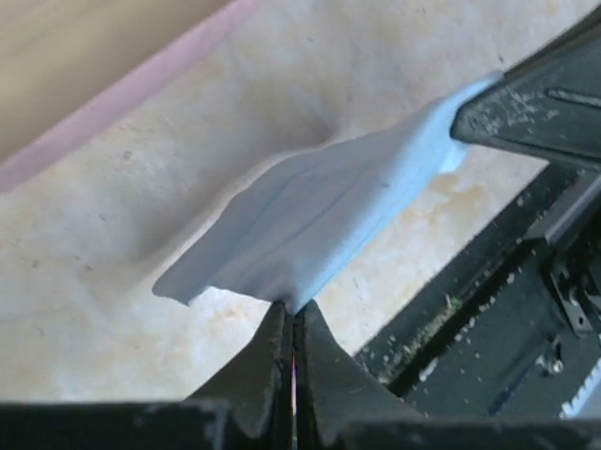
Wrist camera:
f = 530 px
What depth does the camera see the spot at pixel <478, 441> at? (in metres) 0.032 metres
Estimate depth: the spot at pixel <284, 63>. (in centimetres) 27.4 centimetres
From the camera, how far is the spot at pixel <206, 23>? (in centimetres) 19.4 centimetres
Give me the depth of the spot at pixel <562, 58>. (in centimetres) 19.1 centimetres
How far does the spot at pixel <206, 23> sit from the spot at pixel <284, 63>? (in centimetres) 8.4 centimetres
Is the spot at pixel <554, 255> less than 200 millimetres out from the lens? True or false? false
